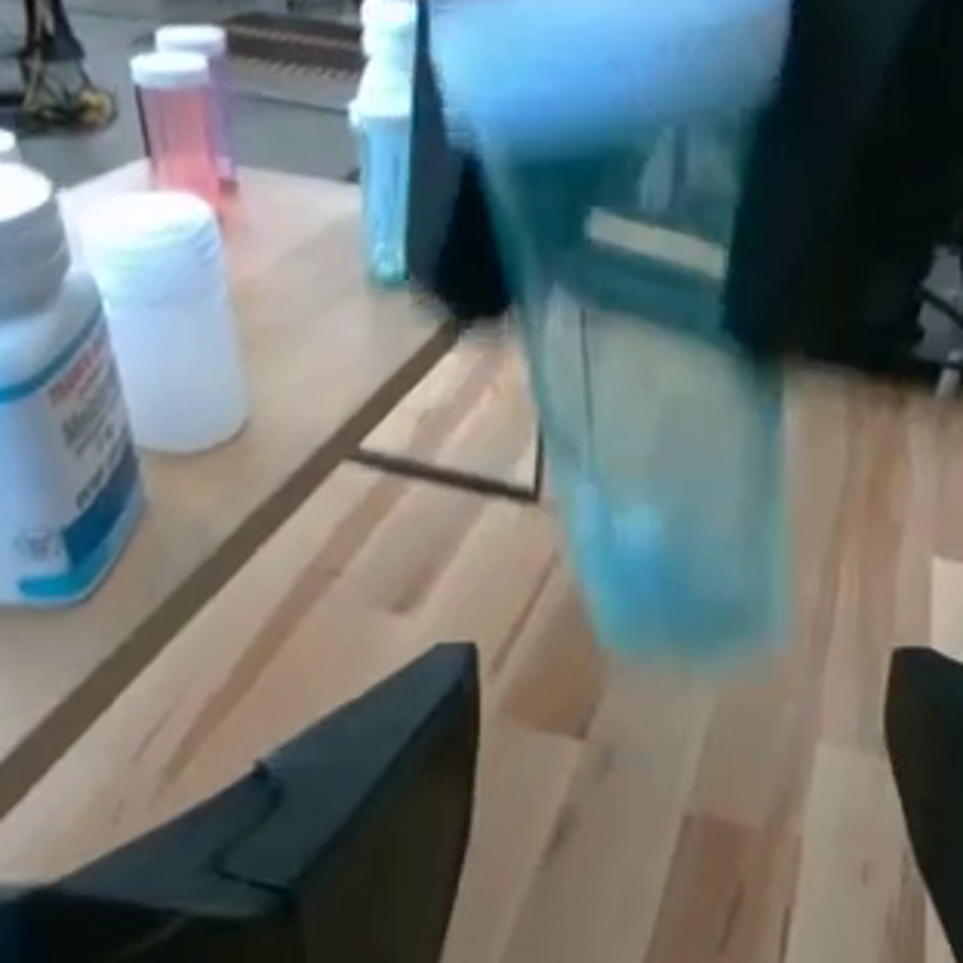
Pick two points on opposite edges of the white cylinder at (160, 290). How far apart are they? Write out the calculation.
True size: about 6.5 cm
Endpoints: (144, 195), (187, 450)
Apparent size = sqrt((187 - 144)^2 + (450 - 195)^2) = 259 px
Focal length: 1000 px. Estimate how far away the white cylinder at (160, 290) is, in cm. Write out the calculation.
Depth = focal length * true size / apparent size = 1000 * 6.5 / 259 = 25.1 cm
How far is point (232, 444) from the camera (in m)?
0.270
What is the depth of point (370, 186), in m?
0.349
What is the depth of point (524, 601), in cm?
44.9
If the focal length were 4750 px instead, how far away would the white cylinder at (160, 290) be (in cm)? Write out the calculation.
Depth = focal length * true size / apparent size = 4750 * 6.5 / 259 = 119.2 cm
